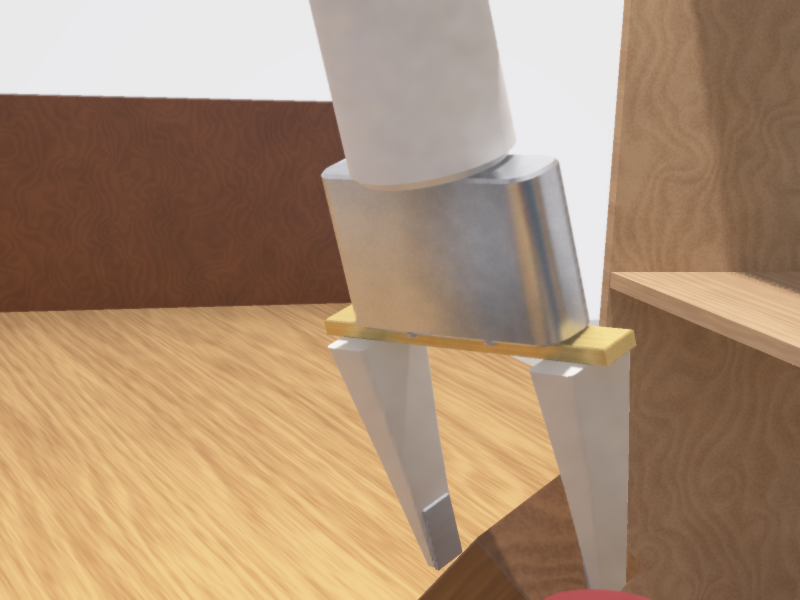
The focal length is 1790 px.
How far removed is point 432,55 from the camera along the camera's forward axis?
21.20 inches

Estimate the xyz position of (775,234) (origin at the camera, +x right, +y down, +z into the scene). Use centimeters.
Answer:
(17.3, -3.0, 82.4)

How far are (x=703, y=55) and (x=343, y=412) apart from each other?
759mm

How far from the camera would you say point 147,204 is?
187.6cm

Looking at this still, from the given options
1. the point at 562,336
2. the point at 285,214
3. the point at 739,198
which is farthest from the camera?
the point at 285,214

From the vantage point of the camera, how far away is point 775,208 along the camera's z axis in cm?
82.1

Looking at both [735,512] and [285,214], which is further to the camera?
[285,214]

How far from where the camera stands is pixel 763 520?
851mm

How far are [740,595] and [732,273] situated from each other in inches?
6.27

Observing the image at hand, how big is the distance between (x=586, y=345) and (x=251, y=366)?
111.7 cm

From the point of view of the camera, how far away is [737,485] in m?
0.843

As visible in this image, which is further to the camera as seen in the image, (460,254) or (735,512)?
(735,512)

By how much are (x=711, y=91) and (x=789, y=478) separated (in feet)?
0.629

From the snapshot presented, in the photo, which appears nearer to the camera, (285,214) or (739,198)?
(739,198)

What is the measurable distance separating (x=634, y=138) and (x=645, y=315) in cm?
8.1

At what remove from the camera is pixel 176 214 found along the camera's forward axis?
1.891 meters

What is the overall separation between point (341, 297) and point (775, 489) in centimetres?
116.8

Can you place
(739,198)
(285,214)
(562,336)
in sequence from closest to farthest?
(562,336)
(739,198)
(285,214)

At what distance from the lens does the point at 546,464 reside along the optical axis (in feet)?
4.519

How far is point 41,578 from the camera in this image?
1065mm

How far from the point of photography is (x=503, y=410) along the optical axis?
1541 mm

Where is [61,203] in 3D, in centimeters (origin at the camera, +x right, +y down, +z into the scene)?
(-34.8, -9.9, 183.8)

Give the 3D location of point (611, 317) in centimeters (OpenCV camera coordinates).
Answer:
(9.5, 0.8, 80.4)
